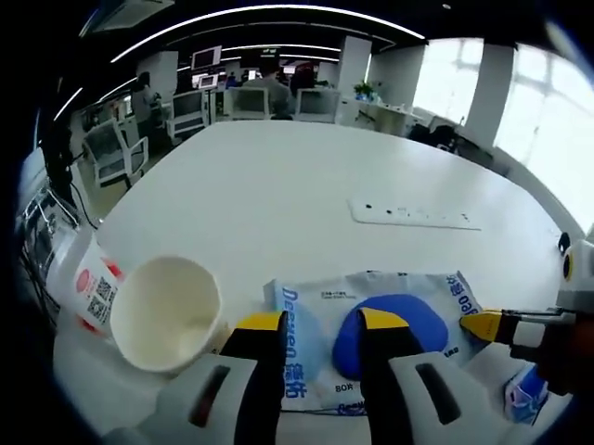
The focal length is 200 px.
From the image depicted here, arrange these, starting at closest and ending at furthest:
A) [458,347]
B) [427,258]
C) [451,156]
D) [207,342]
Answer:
[207,342], [458,347], [427,258], [451,156]

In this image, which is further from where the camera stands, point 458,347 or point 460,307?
point 460,307

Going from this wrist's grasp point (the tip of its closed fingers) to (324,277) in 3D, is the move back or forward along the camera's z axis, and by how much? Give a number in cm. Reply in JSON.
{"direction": "forward", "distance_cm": 7.1}

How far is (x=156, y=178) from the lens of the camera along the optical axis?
1.001ft

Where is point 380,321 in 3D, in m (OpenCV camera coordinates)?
(0.033, 0.046, 0.087)

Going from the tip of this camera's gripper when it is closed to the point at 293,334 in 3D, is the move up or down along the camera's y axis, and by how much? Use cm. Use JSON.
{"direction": "down", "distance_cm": 2.9}

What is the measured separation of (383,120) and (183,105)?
3.312 m

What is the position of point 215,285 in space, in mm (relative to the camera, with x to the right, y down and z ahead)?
(-49, 28, 85)

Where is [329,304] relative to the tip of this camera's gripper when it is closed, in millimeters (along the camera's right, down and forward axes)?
(14, 14, 35)

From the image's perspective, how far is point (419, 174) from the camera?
17.54 inches

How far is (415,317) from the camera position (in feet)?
0.497

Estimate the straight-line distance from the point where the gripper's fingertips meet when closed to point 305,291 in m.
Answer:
0.041

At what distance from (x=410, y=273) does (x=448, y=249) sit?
9.8 cm

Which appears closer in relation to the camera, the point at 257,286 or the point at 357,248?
the point at 257,286

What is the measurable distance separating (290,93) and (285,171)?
1794mm

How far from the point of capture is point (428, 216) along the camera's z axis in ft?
0.995

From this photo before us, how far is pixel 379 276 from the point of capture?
0.182 m

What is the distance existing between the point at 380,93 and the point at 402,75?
106.4 centimetres

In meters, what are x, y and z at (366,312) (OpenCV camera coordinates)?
(0.028, 0.048, 0.102)

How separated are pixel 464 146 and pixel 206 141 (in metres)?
2.788

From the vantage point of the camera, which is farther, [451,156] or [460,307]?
[451,156]

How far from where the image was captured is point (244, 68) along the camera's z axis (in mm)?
2061

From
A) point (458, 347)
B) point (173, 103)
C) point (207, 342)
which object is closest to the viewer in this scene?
point (207, 342)

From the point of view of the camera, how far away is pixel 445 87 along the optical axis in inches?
87.60

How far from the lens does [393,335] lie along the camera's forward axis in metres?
0.070

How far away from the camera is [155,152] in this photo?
201.2 cm

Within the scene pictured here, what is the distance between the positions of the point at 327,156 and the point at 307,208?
0.214 m
